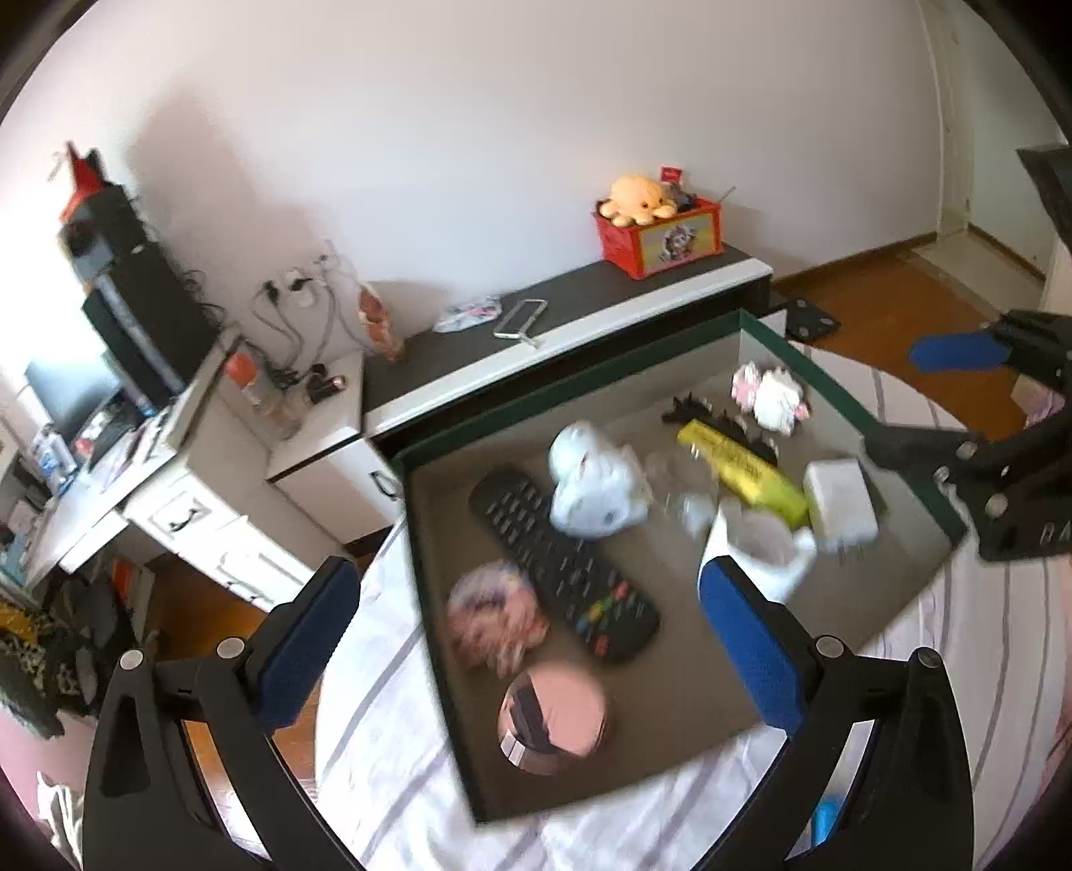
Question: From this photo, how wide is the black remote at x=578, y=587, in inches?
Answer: Approximately 1.6 in.

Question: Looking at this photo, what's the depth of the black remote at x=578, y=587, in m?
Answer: Approximately 0.215 m.

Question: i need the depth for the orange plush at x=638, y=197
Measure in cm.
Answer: Approximately 90.4 cm.

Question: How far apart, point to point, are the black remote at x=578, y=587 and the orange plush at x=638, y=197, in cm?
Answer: Approximately 102.0 cm.

